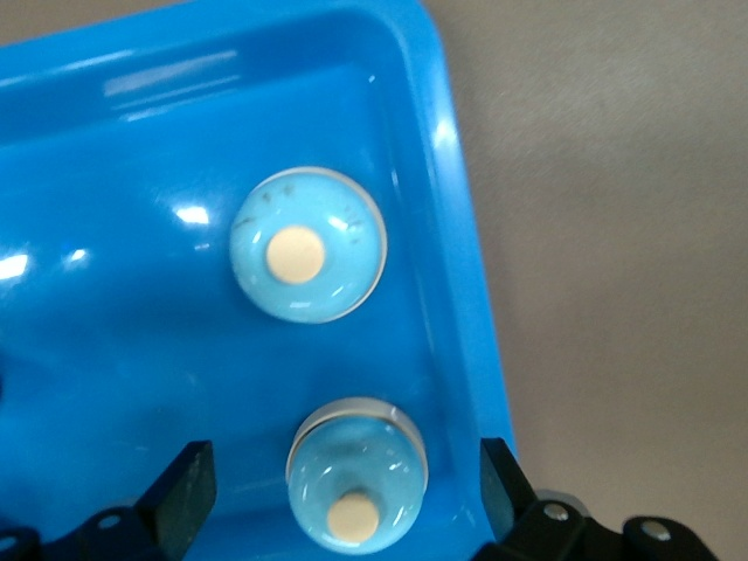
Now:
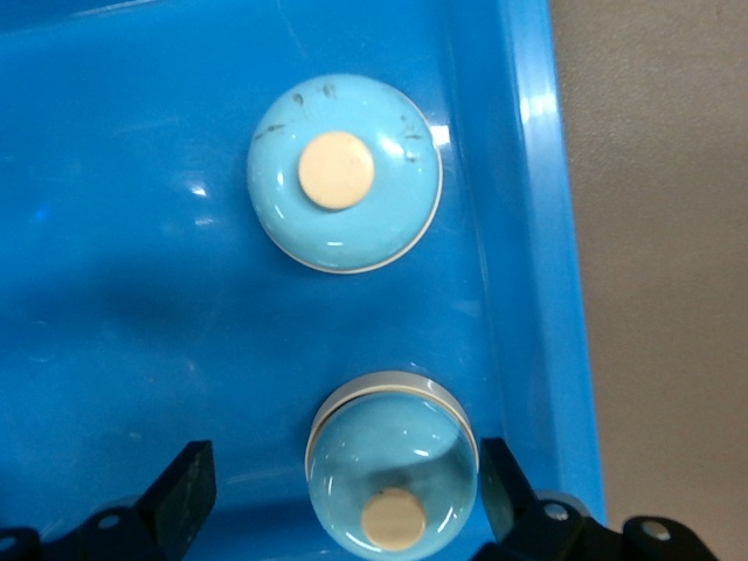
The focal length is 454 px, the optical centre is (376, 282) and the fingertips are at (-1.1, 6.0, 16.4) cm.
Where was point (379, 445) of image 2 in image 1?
[344, 459]
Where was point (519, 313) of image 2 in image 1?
[450, 351]
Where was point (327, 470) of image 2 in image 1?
[303, 479]
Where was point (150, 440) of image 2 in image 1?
[155, 452]
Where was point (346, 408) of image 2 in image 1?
[319, 429]
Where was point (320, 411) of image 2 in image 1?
[299, 431]
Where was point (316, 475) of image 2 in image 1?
[294, 483]
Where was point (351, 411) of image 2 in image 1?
[323, 432]
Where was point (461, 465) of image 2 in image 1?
[409, 473]
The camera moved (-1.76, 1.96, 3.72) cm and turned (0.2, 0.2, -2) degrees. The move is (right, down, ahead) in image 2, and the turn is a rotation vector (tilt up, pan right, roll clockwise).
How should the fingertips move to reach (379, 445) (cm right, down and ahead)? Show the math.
In image 1: (344, 459)
Lens distortion: small
Without the rotation = (344, 459) rotated by (-0.2, -0.2, 2) degrees = (336, 460)
Parallax in x = 336 - 379 = -43 px
Pixels from centre = 336 - 376 = -40 px
Depth = (focal length · move right - pixels from centre · move ahead) / parallax = (454 · (-1.76) - (-40) · 3.72) / (-43) = (-799.04 - (-148.8)) / (-43) = -650.24 / (-43) = 15.1 cm
Right of the camera = (x - centre x) · depth / focal length = (379 - 376) · 15.1 / 454 = 0.1 cm
Down from the camera = (y - centre y) · depth / focal length = (445 - 282) · 15.1 / 454 = 5.4 cm
Offset = (right, down, depth) - fingertips = (0.1, 5.4, 15.1) - (-1.1, 6.0, 16.4) = (1.2, -0.6, -1.3) cm
Between the fingers? yes
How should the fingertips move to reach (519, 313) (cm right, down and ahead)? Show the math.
In image 1: (450, 351)
Lens distortion: small
Without the rotation = (450, 351) rotated by (-0.2, -0.2, 2) degrees = (446, 355)
Parallax in x = 446 - 519 = -73 px
Pixels from centre = 446 - 376 = 70 px
Depth = (focal length · move right - pixels from centre · move ahead) / parallax = (454 · (-1.76) - 70 · 3.72) / (-73) = (-799.04 - 260.4) / (-73) = -1059.44 / (-73) = 14.5 cm
Right of the camera = (x - centre x) · depth / focal length = (519 - 376) · 14.5 / 454 = 4.6 cm
Down from the camera = (y - centre y) · depth / focal length = (313 - 282) · 14.5 / 454 = 1.0 cm
Offset = (right, down, depth) - fingertips = (4.6, 1.0, 14.5) - (-1.1, 6.0, 16.4) = (5.7, -5.0, -1.9) cm
Between the fingers? no
